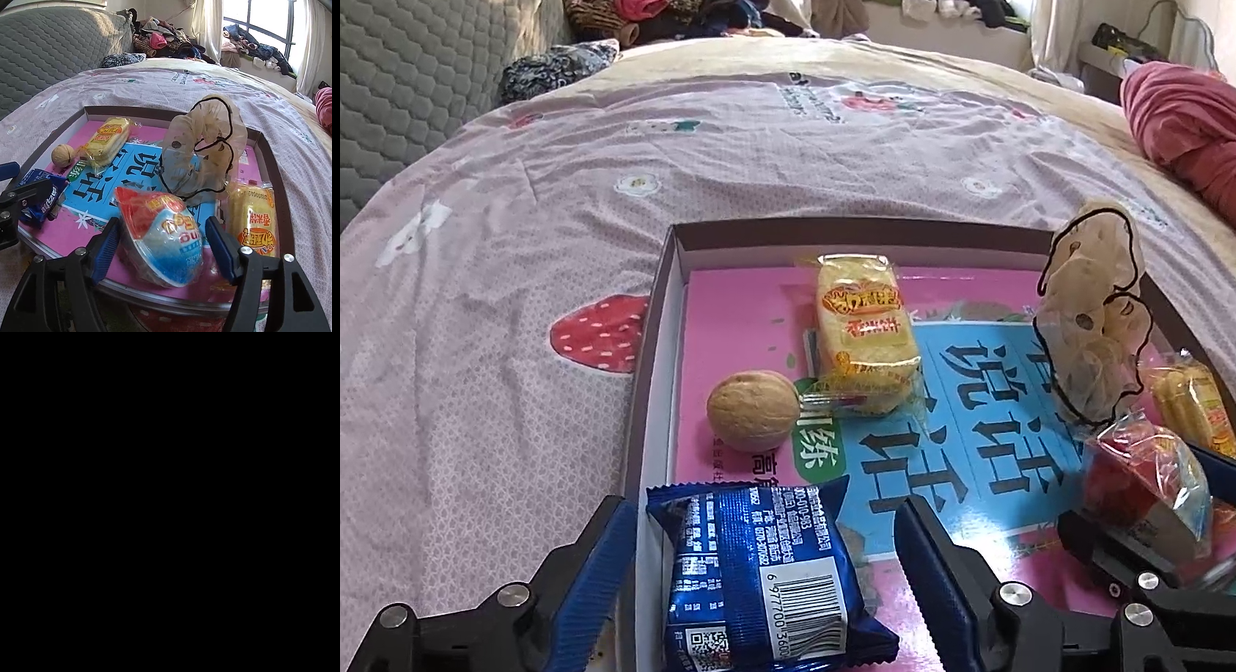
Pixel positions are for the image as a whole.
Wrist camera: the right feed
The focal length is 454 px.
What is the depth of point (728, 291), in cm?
23.3
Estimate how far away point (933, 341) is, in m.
0.212
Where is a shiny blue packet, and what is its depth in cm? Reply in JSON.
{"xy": [762, 585], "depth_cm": 11.7}
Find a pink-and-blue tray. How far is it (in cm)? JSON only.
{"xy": [659, 336], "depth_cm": 18.5}
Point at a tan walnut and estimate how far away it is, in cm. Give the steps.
Position in the image: (752, 410)
Endpoints: (706, 412), (800, 412)
Size in the image = 800 - 706 = 94 px
Actual size ~ 3.4 cm
Depth = focal length * actual size / size in the image = 454 * 3.4 / 94 = 16.4 cm
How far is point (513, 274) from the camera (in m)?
0.247
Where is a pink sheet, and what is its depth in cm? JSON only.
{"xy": [482, 233], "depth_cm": 28.1}
